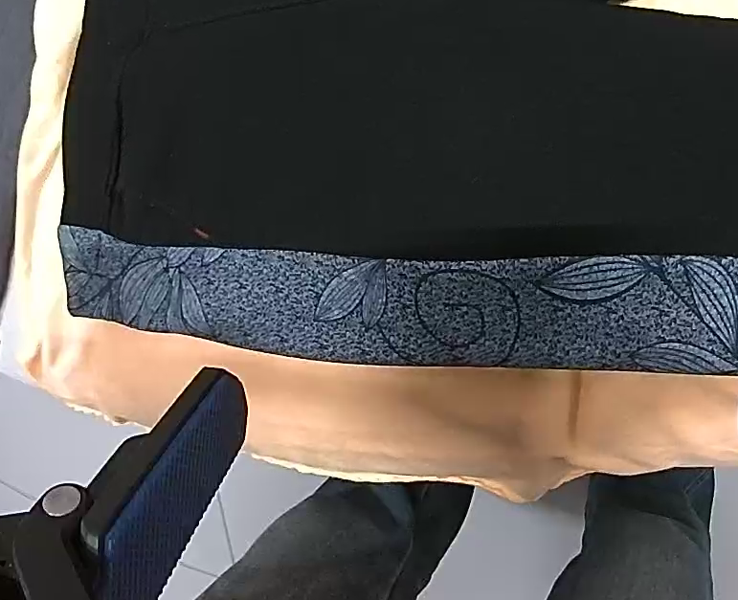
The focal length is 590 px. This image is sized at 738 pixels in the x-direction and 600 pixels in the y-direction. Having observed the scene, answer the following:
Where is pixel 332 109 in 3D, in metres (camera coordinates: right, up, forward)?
(-0.020, 0.094, 0.286)

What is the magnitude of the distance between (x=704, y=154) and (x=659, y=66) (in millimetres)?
47

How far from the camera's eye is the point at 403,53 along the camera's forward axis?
0.272 meters

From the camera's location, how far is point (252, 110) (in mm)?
303

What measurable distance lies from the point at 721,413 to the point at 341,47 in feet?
0.916

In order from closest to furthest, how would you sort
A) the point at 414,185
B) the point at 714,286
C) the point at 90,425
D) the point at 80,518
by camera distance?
the point at 80,518 → the point at 714,286 → the point at 414,185 → the point at 90,425

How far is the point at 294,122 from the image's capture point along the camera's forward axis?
0.294 m

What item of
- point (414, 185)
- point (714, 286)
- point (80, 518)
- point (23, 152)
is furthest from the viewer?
point (23, 152)

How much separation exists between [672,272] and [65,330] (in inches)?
16.44

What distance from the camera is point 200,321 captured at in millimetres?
332

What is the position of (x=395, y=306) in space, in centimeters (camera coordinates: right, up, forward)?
(1.3, -0.3, 28.8)

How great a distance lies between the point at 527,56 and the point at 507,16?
0.025 m

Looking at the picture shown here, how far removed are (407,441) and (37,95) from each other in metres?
0.373

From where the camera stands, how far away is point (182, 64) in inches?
12.63

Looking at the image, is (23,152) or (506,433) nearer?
(506,433)

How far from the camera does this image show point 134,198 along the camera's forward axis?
33.8cm

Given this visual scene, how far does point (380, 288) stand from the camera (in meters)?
0.287

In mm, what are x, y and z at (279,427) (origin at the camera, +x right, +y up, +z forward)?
(-56, -78, 354)

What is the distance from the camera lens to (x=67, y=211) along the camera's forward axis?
361 mm

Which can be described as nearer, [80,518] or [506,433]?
[80,518]

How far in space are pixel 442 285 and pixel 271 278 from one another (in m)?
0.093

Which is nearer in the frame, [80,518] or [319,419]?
[80,518]

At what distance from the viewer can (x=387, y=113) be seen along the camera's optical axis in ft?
0.902
